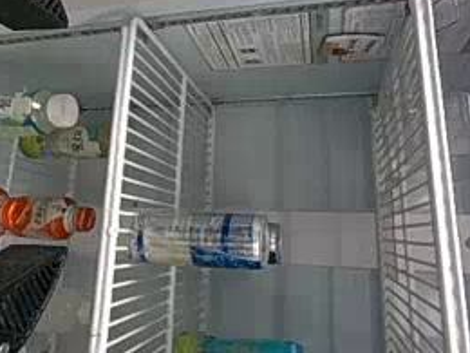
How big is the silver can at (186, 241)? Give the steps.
True span ≈ 13.5 cm
Edge pixels: (132, 241), (268, 241)
Apparent span = 268 − 132 = 136 px
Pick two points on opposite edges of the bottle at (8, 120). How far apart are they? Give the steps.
True span ≈ 5.2 cm
Edge pixels: (7, 94), (9, 136)
Apparent span = √((9 − 7)² + (136 − 94)²) = 42 px
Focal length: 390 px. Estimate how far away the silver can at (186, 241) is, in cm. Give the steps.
Distance = focal length × true span ÷ apparent span = 390 × 13.5 ÷ 136 = 38.7 cm
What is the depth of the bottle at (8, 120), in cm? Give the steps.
Distance = focal length × true span ÷ apparent span = 390 × 5.2 ÷ 42 = 48.3 cm
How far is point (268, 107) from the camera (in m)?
0.71
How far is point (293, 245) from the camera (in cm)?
63.6
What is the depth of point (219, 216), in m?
0.39
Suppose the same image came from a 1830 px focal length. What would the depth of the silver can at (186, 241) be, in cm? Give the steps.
Distance = focal length × true span ÷ apparent span = 1830 × 13.5 ÷ 136 = 181.7 cm
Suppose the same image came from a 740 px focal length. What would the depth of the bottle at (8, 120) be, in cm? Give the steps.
Distance = focal length × true span ÷ apparent span = 740 × 5.2 ÷ 42 = 91.6 cm
